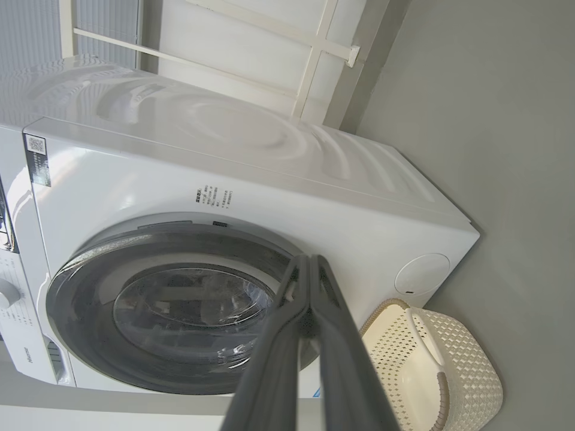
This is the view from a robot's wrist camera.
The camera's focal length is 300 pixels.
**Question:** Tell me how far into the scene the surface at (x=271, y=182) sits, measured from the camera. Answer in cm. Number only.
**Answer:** 39.4

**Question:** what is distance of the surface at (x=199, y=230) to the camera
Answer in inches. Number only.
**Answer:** 14.6

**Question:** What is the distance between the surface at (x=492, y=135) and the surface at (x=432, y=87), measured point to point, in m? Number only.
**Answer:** 0.257

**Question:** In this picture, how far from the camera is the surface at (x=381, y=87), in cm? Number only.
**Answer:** 92.9

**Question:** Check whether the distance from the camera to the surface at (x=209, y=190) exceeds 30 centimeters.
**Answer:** yep

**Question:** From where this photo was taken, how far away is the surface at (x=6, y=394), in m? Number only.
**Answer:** 1.310

